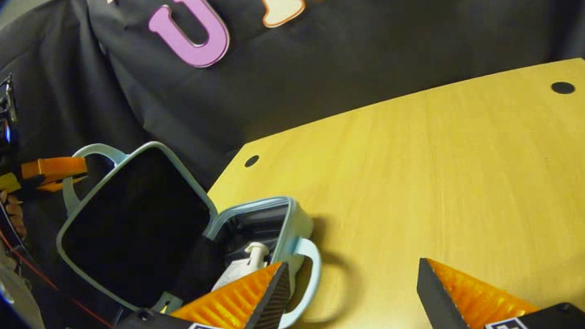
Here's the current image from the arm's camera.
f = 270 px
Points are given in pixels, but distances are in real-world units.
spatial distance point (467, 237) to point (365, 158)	291 millimeters
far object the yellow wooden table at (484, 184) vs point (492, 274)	the yellow wooden table at (484, 184)
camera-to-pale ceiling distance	not visible
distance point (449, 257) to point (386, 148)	297 millimeters
